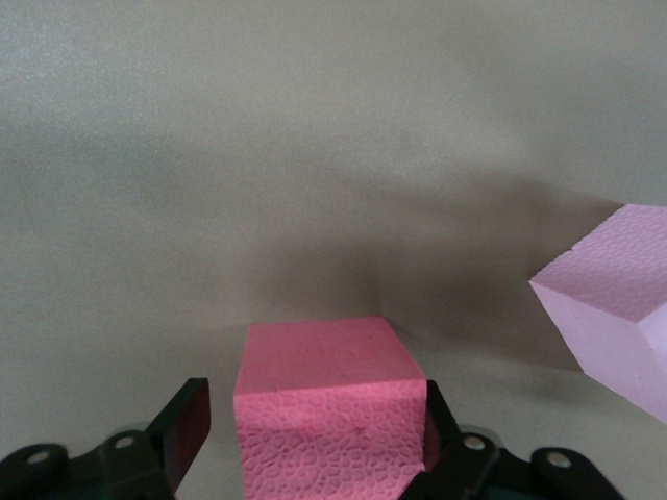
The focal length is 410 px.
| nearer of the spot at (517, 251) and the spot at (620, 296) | The spot at (620, 296) |
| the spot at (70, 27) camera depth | 14.5 cm |
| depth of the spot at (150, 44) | 14.9 cm |
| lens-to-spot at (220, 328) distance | 17.1 cm |
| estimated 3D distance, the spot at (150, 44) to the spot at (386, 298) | 13.7 cm |
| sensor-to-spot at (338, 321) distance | 17.5 cm |
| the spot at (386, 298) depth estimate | 17.9 cm |
